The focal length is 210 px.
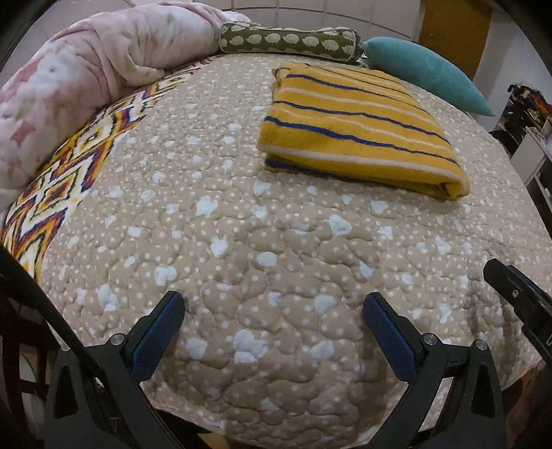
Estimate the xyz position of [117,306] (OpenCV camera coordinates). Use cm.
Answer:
(-9.6, 4.5, 9.8)

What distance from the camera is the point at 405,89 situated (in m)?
0.197

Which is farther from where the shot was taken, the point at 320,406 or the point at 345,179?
the point at 345,179

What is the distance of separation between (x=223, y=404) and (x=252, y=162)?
17.7 cm

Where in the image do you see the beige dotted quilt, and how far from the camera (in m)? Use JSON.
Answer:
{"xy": [262, 248], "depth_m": 0.128}

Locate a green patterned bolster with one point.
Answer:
[289,41]

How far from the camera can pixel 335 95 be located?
0.168 m

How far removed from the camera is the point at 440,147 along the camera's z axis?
14.3cm

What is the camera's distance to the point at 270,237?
0.133 m

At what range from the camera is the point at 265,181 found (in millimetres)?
164

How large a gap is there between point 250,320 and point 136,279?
0.239ft

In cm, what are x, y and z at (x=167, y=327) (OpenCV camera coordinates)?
(-5.0, 4.5, 8.4)

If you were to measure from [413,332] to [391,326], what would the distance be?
1.1 cm

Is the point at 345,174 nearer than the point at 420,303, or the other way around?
the point at 420,303

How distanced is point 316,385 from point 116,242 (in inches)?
6.04

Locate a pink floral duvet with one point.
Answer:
(87, 68)

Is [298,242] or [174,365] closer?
[174,365]

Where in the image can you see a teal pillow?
(424, 68)

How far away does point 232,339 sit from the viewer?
0.316 ft

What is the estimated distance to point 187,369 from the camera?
8.8 centimetres

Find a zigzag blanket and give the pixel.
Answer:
(69, 165)

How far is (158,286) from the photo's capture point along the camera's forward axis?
0.107 metres
